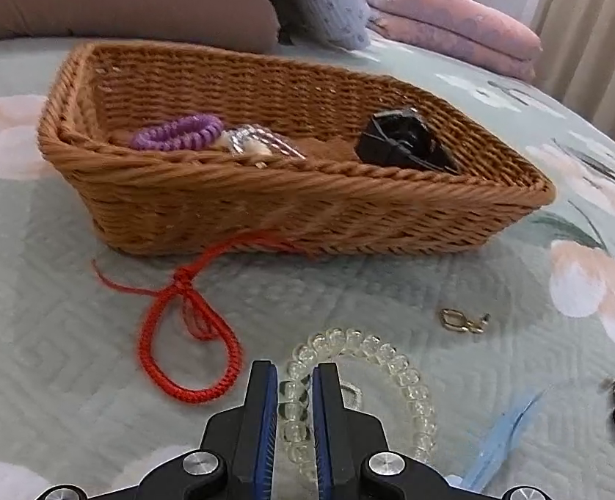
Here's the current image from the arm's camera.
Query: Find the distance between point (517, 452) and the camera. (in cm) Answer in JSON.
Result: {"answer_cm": 16.5}
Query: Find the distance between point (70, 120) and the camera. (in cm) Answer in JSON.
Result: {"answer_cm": 16.2}
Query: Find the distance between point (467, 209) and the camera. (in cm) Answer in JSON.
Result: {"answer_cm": 23.2}
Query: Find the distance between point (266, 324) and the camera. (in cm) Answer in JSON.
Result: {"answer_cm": 19.1}
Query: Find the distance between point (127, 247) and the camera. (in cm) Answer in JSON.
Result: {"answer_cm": 19.4}
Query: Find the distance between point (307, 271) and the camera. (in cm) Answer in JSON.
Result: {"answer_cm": 22.7}
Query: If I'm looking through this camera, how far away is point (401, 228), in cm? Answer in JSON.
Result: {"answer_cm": 24.0}
